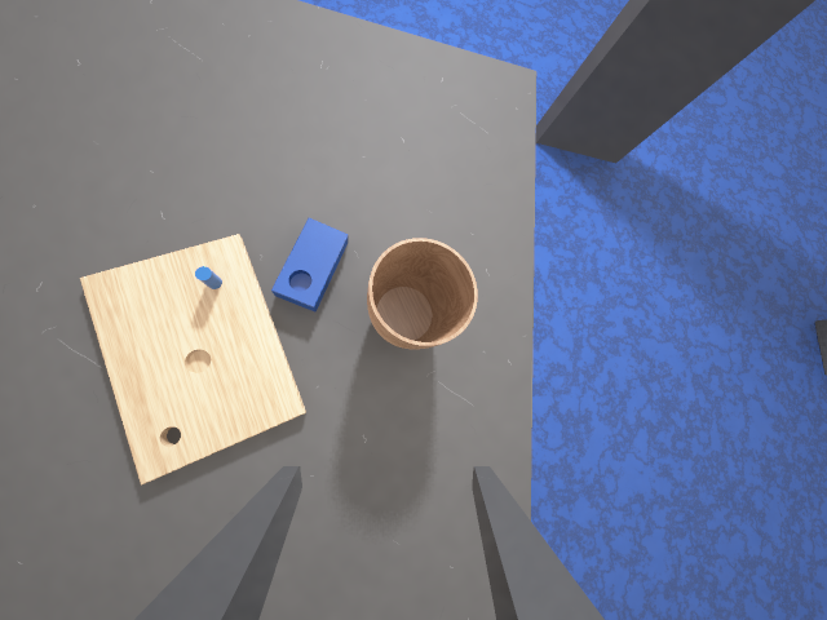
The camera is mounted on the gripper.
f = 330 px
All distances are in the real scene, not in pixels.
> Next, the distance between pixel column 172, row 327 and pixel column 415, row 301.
~16.6 cm
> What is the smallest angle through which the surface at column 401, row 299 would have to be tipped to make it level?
~0 deg
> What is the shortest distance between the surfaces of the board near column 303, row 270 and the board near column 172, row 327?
~0.8 cm
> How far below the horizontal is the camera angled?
~73 deg
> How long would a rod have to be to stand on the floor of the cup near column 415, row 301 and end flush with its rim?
~6.6 cm
